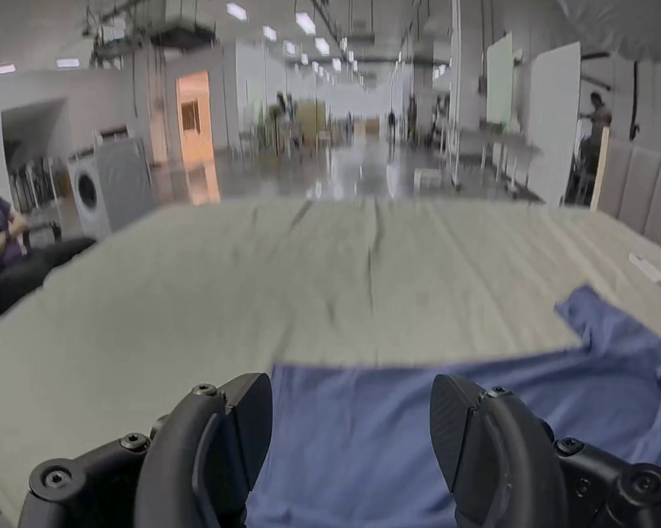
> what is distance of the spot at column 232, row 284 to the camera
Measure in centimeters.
52.5 cm
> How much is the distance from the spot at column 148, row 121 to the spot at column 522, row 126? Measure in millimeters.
7829 mm
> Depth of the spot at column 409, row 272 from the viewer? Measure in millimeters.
536 mm
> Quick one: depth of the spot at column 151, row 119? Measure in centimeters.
559.2 cm
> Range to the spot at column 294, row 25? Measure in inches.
219.0 in
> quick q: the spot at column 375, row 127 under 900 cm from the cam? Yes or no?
yes
